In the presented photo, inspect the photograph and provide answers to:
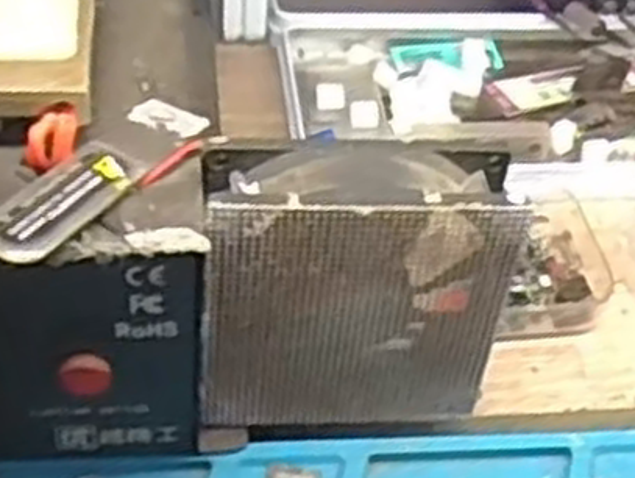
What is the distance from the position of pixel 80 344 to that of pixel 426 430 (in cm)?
10.9

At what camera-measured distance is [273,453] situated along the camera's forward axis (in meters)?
0.316

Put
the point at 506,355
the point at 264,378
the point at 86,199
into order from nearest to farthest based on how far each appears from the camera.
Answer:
the point at 86,199, the point at 264,378, the point at 506,355

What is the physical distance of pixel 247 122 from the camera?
43.4 centimetres

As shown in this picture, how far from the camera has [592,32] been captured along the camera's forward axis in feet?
1.498

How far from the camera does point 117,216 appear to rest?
0.265 metres

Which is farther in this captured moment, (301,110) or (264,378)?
(301,110)

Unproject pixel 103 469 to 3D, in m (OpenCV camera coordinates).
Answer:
(-0.058, 0.063, 0.311)

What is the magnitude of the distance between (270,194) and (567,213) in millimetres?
159

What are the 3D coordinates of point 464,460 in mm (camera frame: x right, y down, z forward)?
(42, 63, 322)

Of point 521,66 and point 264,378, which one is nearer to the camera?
point 264,378

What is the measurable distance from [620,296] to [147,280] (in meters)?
0.184

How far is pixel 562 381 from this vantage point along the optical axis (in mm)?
354

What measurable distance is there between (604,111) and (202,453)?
0.224 meters

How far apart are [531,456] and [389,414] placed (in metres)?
0.042

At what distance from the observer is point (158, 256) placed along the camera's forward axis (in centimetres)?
26.1

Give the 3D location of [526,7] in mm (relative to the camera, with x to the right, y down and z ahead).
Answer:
(88, -97, 481)

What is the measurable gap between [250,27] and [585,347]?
0.621 feet

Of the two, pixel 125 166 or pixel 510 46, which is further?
pixel 510 46

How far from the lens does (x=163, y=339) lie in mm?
281

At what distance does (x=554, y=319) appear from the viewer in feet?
1.215

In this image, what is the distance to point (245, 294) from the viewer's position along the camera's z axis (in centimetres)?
28.5

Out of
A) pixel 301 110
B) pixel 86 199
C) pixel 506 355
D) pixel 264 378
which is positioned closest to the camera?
pixel 86 199
